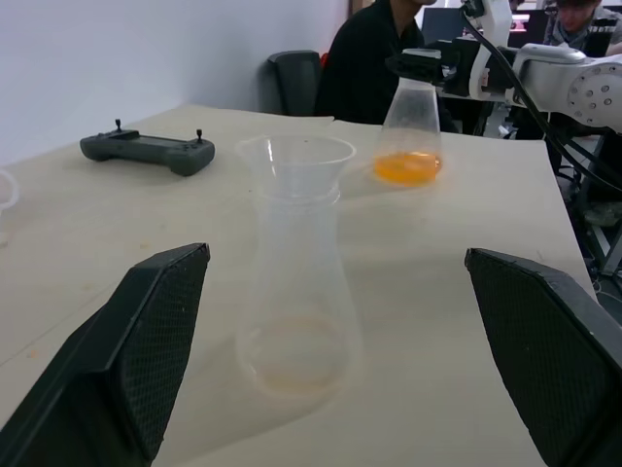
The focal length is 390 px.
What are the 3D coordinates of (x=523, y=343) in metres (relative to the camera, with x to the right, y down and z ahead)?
(0.042, 0.022, 0.075)

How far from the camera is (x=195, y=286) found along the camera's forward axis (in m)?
0.092

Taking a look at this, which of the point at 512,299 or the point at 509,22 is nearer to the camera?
the point at 512,299

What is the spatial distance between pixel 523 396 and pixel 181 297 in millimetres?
71

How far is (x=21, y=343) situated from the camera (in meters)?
0.284

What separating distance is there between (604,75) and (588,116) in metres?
0.032

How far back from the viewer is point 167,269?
0.074 m

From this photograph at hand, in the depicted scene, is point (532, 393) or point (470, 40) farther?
point (470, 40)

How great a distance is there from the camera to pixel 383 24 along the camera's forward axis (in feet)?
3.086

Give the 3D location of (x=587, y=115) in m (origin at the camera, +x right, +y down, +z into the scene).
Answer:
(0.236, -0.102, 0.322)

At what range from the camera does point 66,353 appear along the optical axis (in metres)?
0.057

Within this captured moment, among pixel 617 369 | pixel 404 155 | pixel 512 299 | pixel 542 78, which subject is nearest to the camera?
pixel 617 369

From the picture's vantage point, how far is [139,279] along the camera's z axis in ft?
0.234

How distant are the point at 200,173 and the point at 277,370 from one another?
1.277 ft

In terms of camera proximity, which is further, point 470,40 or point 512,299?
point 470,40

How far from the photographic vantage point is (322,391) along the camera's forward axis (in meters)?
0.243

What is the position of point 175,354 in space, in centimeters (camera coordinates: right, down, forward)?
(-2.7, 2.4, 7.6)

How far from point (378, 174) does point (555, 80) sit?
9.85 inches

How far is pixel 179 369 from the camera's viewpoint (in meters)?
0.078

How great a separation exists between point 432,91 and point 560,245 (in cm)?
21.7

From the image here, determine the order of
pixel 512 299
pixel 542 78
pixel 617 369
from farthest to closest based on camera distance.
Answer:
pixel 542 78, pixel 512 299, pixel 617 369

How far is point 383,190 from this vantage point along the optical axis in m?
0.514
